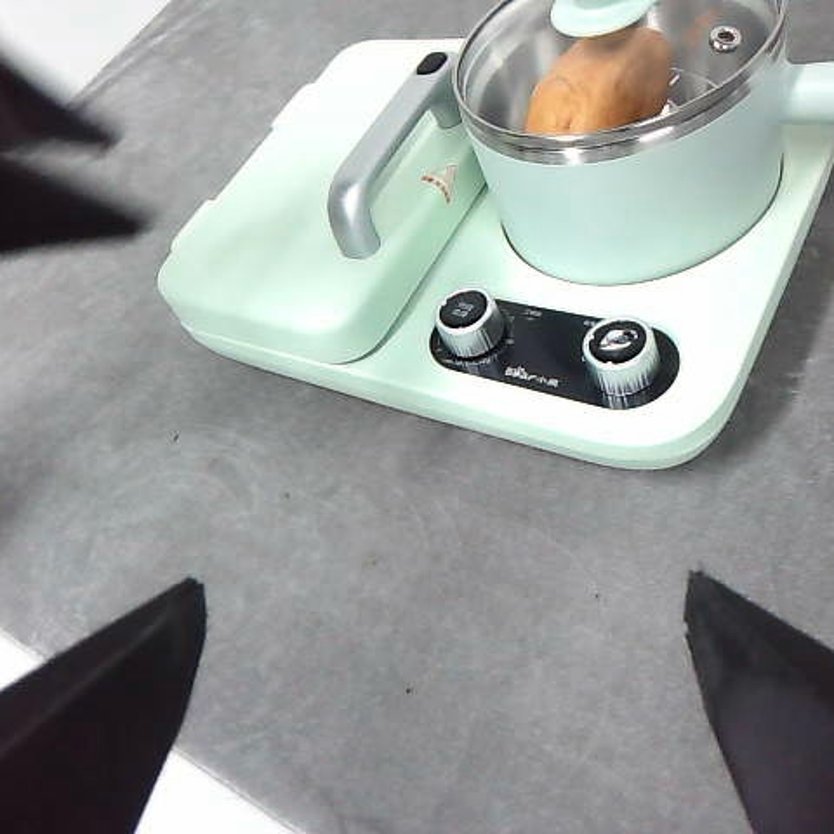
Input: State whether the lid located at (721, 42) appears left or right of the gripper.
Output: right
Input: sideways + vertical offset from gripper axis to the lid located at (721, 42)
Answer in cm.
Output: 12.5 to the right, 10.0 up
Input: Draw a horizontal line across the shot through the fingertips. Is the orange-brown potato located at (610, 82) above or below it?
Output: Above.
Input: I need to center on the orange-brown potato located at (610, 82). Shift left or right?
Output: right
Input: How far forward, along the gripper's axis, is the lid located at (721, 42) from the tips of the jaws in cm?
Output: 28.9
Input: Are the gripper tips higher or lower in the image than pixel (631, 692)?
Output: Higher.
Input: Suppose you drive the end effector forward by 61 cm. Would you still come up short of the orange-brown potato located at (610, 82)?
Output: No.
